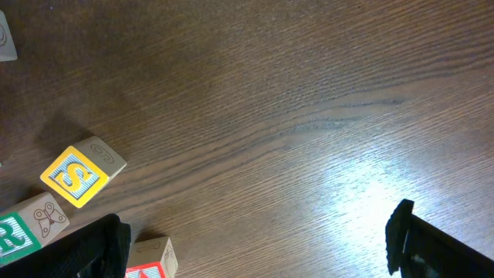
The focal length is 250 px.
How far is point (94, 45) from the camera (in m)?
0.167
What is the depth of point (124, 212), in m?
0.194
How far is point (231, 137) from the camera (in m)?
0.189
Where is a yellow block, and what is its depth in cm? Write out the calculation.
Position in the image: (72, 176)
Edges: (55, 160), (94, 195)
Span in the image = √((94 − 55)² + (195 − 160)²) = 52 px
True span ≈ 3.1 cm
Depth = focal length × true span ÷ span in the image = 250 × 3.1 ÷ 52 = 14.9 cm
